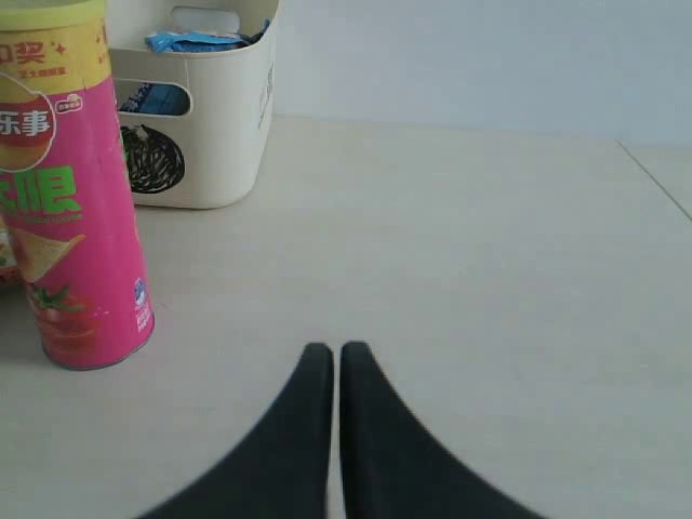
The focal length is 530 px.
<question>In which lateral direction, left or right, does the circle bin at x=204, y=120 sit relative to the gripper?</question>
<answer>Left</answer>
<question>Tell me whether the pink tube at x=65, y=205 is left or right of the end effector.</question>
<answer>Left</answer>
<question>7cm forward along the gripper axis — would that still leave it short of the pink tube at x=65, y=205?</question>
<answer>Yes</answer>
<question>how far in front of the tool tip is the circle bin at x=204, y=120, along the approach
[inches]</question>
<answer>Around 12.6in</answer>
